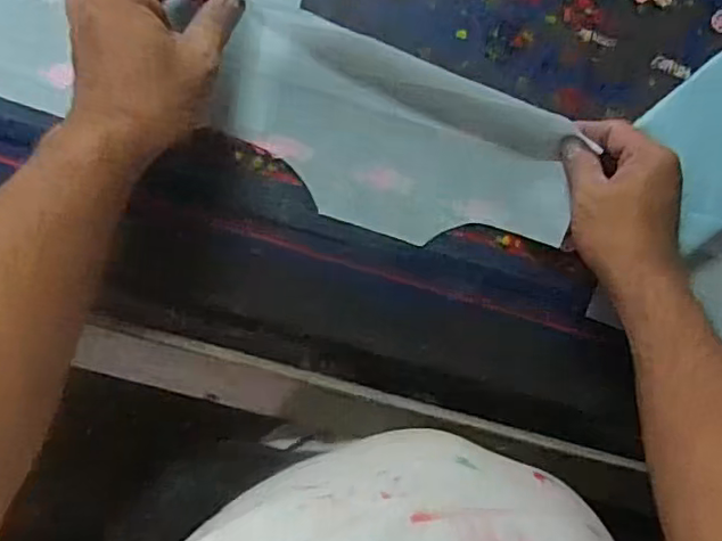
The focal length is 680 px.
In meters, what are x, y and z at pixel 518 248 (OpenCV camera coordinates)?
(0.126, -0.017, 0.524)

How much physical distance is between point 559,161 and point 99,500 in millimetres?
405

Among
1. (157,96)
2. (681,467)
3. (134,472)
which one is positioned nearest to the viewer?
(681,467)

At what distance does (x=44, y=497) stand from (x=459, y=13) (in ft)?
1.462

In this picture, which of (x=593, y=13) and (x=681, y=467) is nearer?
(x=681, y=467)

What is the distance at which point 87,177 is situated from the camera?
40.9 centimetres

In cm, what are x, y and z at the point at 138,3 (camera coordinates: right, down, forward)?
(-12.3, -15.1, 43.0)

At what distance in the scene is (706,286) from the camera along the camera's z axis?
20.08 inches

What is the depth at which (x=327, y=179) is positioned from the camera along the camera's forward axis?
52.1cm

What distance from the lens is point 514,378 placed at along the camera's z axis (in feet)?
1.775

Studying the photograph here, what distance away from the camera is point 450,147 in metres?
0.512

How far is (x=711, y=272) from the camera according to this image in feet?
1.667

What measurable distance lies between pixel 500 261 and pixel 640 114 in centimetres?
15.9

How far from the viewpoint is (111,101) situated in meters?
0.431

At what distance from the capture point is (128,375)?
1.677 ft

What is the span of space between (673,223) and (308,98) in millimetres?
272

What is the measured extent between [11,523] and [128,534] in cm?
7.4

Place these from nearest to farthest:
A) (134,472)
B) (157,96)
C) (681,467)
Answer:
(681,467) → (157,96) → (134,472)

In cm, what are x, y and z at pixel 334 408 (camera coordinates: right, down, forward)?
(-1.9, 10.8, 53.0)

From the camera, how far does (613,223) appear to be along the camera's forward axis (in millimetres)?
427

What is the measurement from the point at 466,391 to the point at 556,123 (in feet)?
0.726

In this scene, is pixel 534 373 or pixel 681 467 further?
pixel 534 373

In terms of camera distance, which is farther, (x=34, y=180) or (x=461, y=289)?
(x=461, y=289)
